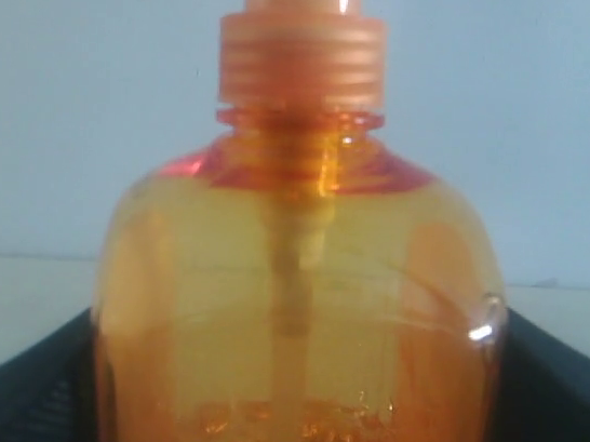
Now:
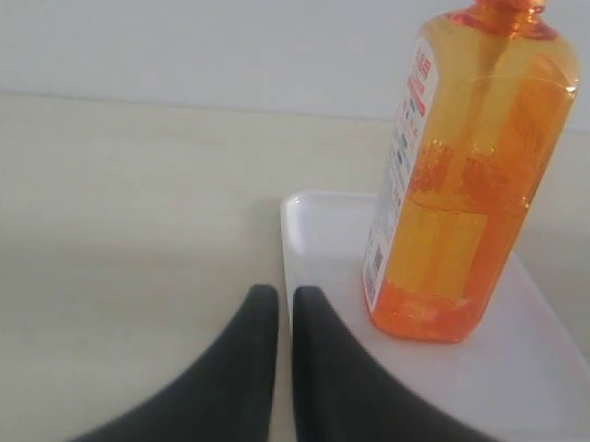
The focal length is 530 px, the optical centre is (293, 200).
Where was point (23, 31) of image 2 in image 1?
out of view
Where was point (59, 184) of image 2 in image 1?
out of view
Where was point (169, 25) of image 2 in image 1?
[17, 153]
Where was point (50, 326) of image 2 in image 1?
out of view
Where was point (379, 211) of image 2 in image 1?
out of view
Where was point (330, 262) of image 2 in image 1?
out of view
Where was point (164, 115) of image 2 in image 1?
[10, 274]
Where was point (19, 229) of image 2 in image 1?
out of view
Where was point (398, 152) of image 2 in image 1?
out of view
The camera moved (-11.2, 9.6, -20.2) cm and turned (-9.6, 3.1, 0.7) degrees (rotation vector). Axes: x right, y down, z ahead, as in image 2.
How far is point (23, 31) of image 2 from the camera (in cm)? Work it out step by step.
Match in image 1: out of view, so can't triangulate
Depth by eye ≈ 63.3 cm
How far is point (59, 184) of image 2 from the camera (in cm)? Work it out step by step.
Match in image 1: out of view, so can't triangulate
Depth by eye ≈ 50.6 cm
